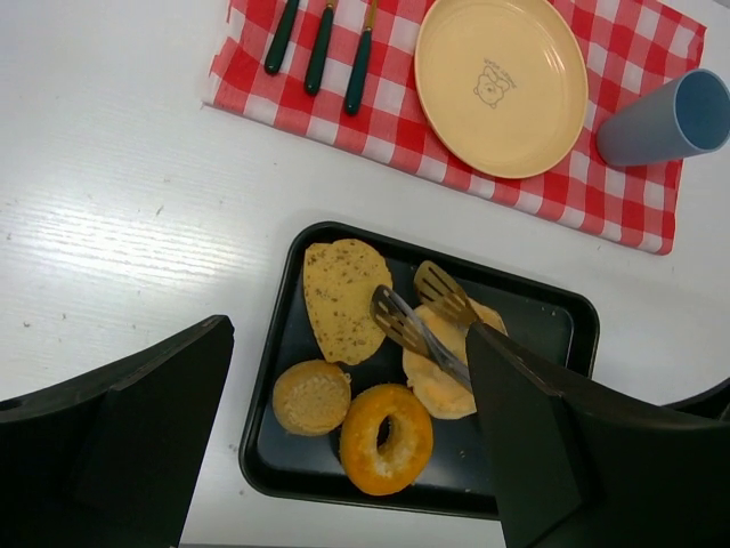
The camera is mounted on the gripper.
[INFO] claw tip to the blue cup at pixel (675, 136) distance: 0.420 m
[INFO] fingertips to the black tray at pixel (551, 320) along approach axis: 0.194 m
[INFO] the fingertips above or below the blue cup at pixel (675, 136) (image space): below
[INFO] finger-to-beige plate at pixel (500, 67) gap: 0.415 m
